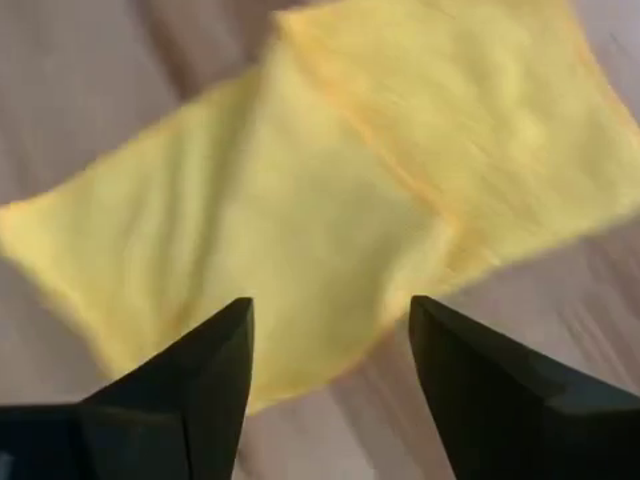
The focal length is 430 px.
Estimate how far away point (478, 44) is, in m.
0.215
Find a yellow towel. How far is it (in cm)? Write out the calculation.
Location: (423, 146)
Endpoints: (72, 325), (585, 43)
Size in the image = sqrt((585 - 72)^2 + (325 - 43)^2) = 585 px
True size ≈ 28.3 cm
Distance from the camera = focal length * true size / size in the image = 430 * 28.3 / 585 = 20.8 cm
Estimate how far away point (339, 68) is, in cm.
22.2
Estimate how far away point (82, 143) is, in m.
0.233
